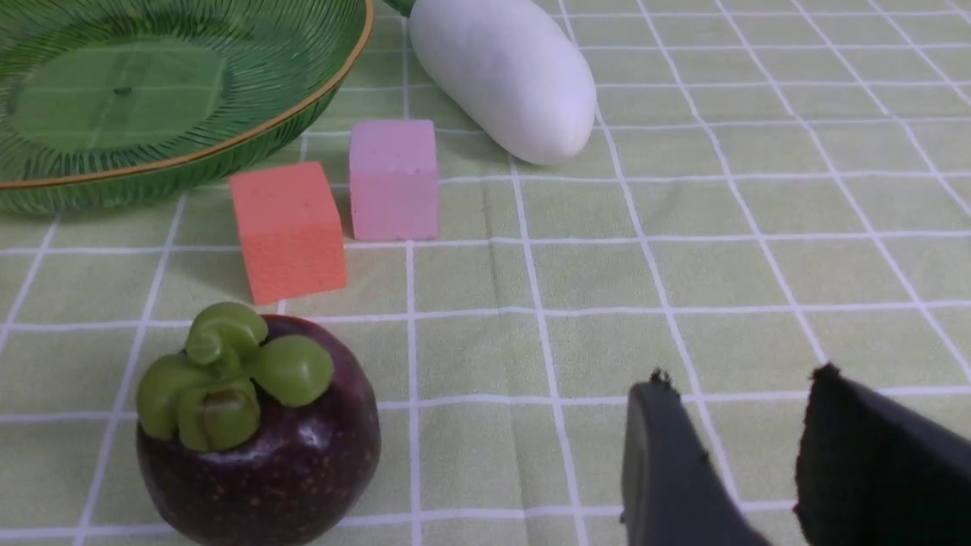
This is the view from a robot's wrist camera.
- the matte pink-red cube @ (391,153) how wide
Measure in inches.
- 1.3 inches
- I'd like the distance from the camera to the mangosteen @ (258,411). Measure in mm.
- 192 millimetres
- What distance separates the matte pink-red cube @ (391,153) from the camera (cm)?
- 29.8 centimetres
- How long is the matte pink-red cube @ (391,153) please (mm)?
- 48 millimetres
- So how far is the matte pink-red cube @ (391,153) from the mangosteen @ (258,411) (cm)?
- 13.4 centimetres
